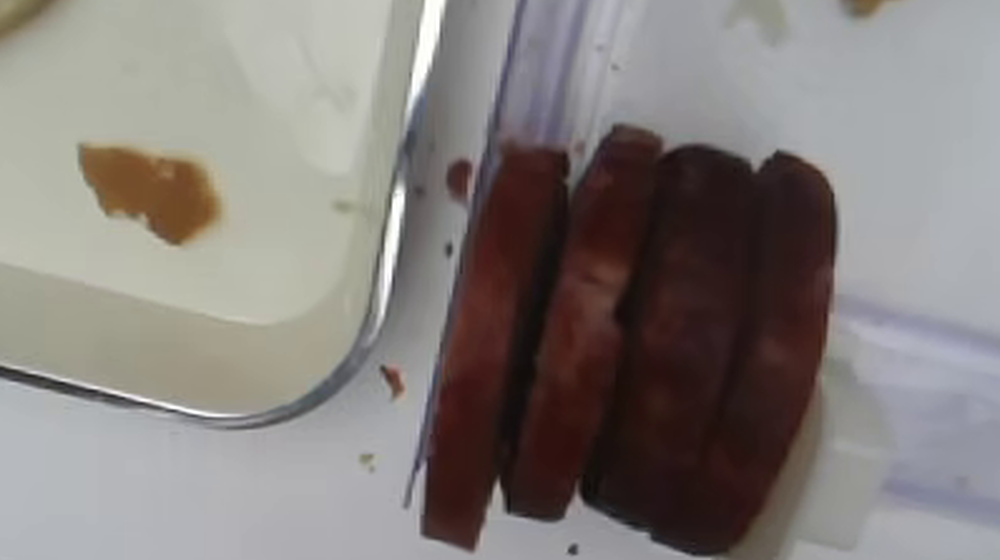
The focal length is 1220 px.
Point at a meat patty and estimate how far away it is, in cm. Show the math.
Pixel: (611, 209)
Edge pixels: (537, 518), (634, 128)
Size in pixels = √((634 − 537)² + (518 − 128)²) = 402 px
True size ≈ 5.7 cm
Depth = focal length × true size / size in pixels = 1220 × 5.7 / 402 = 17.3 cm
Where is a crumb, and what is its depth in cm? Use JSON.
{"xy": [461, 172], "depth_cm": 21.2}
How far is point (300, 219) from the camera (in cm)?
21.7
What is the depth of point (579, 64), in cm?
20.2
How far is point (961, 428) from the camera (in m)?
0.219
